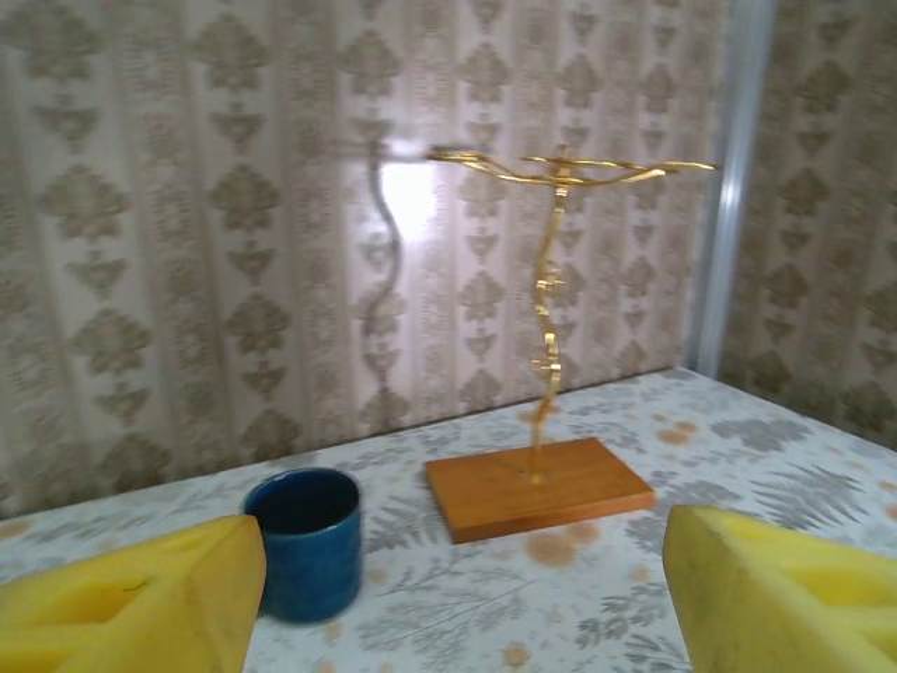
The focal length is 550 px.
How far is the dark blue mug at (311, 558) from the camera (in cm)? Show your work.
True size ≈ 11.6 cm
Edges: (296, 470), (322, 620)
Size in pixels = √((322 − 296)² + (620 − 470)²) = 152 px
Distance from the camera = focal length × true size ÷ size in pixels = 550 × 11.6 ÷ 152 = 42.0 cm
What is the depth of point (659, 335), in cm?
90.6
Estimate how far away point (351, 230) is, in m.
0.621
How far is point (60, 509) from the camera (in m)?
0.538
